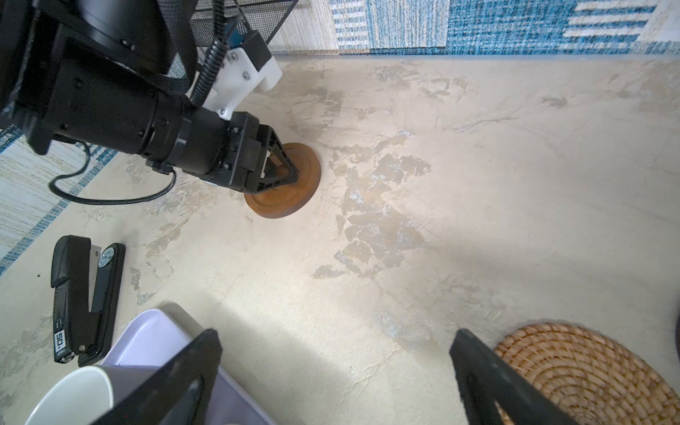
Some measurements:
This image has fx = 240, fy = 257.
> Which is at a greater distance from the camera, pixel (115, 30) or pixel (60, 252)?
Pixel (60, 252)
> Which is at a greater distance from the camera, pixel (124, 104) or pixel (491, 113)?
Pixel (491, 113)
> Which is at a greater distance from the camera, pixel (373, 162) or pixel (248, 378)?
Pixel (373, 162)
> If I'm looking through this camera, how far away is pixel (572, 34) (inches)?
11.8 in
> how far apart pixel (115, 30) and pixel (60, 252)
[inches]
12.1 in
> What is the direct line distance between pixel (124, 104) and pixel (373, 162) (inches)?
9.2 in
